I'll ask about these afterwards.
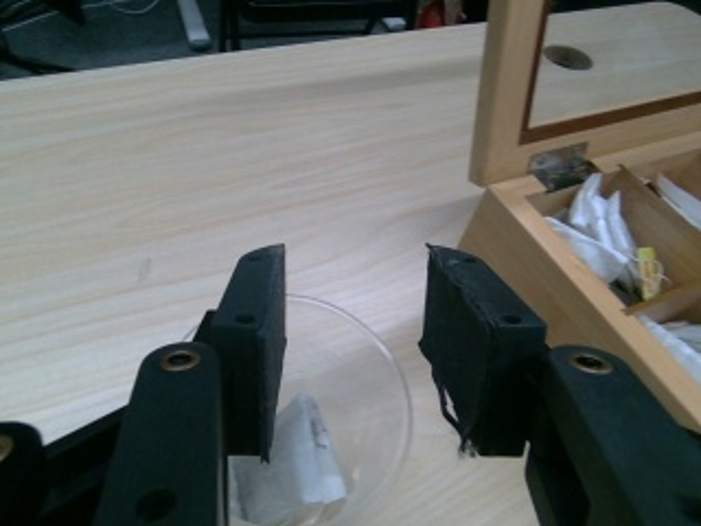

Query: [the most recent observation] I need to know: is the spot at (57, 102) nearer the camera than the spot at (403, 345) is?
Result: No
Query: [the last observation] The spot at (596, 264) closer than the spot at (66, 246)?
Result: Yes
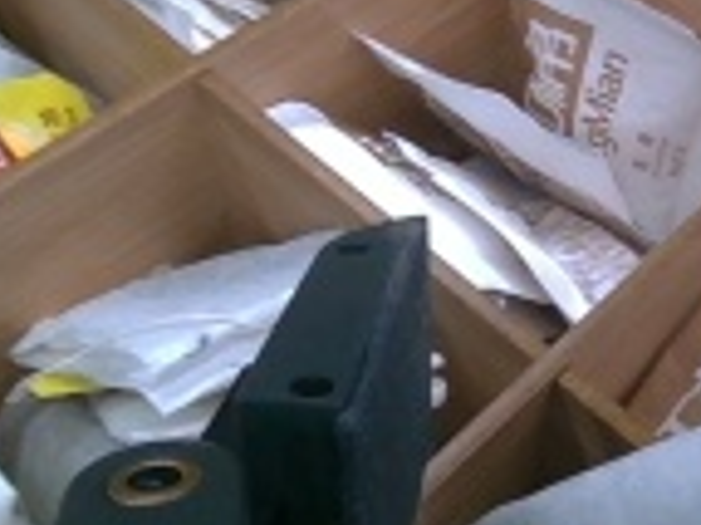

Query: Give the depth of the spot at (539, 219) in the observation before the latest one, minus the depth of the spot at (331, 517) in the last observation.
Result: 0.15 m
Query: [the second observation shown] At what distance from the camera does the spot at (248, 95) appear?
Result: 0.17 m
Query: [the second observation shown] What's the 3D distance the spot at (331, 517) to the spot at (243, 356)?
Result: 0.05 m
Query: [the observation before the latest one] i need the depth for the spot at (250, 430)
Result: 0.08 m
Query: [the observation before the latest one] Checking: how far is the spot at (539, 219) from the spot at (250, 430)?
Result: 0.18 m
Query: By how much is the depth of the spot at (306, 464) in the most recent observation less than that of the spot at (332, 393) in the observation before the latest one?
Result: 0.16 m
